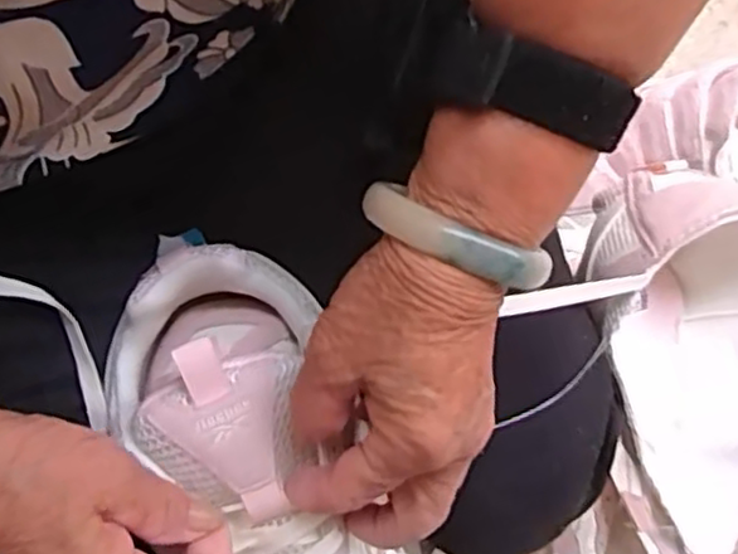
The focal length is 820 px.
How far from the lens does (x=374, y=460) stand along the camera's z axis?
27.6 cm

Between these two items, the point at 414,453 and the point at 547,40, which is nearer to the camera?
the point at 547,40

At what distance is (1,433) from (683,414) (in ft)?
1.304

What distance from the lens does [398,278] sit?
263 mm

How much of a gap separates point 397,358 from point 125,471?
0.333ft

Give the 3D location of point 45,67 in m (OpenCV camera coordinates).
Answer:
(-0.104, -0.067, 0.258)

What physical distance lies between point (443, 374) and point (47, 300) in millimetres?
172

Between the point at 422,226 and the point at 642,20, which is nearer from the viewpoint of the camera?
the point at 642,20

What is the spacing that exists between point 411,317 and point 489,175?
1.97 inches

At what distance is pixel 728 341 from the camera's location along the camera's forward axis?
1.663ft

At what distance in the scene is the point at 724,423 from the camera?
1.661ft

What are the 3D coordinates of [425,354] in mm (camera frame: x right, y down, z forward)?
(17, 25, 264)

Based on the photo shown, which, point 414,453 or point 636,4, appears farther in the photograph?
point 414,453

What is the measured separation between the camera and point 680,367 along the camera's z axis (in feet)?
1.694

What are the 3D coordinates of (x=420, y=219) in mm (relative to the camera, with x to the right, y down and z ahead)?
(16, -18, 265)

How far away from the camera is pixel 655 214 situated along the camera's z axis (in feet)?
1.395

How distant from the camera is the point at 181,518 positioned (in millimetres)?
299

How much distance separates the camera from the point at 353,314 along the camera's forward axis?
10.72 inches

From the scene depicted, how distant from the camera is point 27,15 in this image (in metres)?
0.244

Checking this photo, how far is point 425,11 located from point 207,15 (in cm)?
7.3

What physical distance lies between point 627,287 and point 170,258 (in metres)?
0.224
